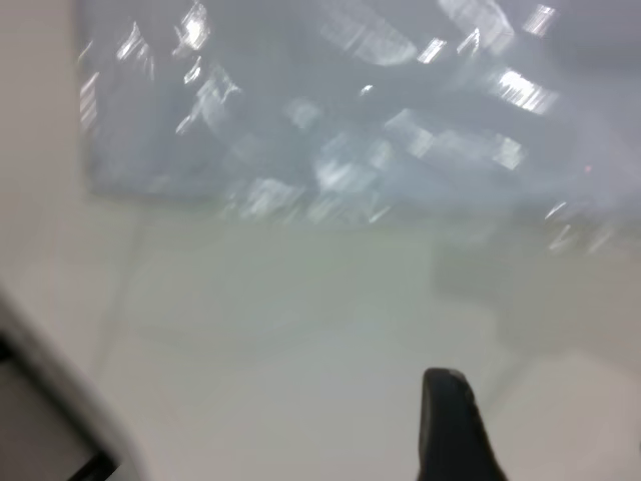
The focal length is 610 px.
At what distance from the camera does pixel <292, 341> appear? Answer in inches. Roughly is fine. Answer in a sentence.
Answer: Pixel <292, 341> lies at roughly 10 inches from the camera.
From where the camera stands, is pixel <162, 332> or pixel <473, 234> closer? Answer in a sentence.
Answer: Checking pixel <162, 332> against pixel <473, 234>, the one with less depth is pixel <473, 234>.
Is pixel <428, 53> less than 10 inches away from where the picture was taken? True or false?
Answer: true
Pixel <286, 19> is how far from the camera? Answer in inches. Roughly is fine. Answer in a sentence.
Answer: The range from the camera to pixel <286, 19> is 8 inches.
